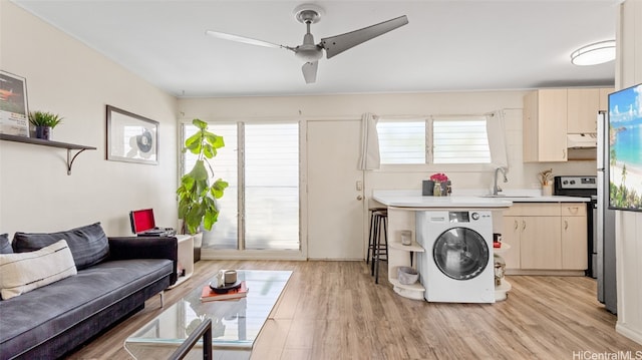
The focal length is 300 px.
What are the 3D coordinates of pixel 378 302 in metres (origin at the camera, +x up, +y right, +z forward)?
(-1.19, 0.56, 2.91)

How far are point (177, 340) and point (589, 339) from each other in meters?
2.85

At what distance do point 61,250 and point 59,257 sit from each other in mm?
67

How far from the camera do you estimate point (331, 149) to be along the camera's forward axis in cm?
453

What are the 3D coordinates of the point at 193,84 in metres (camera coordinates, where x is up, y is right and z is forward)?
(1.31, -1.75, 4.11)

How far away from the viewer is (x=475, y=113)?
14.3ft

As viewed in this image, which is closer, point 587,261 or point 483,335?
point 483,335

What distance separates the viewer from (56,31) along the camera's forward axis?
8.54ft

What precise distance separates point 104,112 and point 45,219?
4.09ft

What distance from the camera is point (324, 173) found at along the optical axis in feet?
14.8

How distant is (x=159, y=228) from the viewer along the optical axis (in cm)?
388

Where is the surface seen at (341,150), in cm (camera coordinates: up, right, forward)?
(44, 31, 452)

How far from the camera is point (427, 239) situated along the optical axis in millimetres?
2867

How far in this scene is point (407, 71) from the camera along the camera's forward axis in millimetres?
3664

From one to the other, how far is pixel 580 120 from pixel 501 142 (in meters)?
0.93

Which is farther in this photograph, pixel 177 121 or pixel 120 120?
pixel 177 121

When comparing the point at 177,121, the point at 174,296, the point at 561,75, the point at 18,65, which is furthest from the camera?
the point at 177,121

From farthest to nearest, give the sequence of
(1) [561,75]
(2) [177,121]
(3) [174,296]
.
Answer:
1. (2) [177,121]
2. (1) [561,75]
3. (3) [174,296]

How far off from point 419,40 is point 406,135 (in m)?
1.77

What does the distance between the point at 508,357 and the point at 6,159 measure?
12.5 feet

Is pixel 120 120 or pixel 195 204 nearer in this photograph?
pixel 120 120

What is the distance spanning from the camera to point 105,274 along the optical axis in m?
2.27

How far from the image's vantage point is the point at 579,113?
389cm
